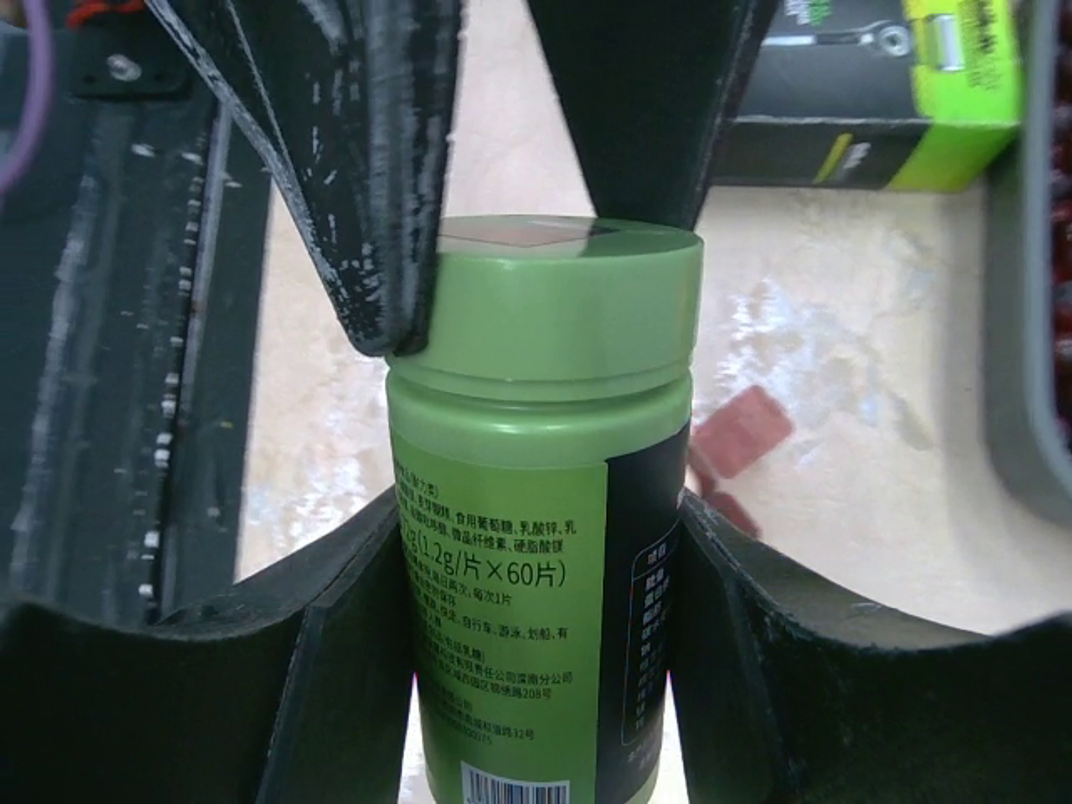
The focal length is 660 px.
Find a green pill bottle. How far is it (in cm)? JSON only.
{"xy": [541, 409], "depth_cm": 8.5}
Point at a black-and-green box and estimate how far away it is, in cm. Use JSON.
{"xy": [873, 92], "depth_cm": 30.8}
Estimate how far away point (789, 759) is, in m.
0.070
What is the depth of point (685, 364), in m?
0.096
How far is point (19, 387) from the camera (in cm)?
33.2
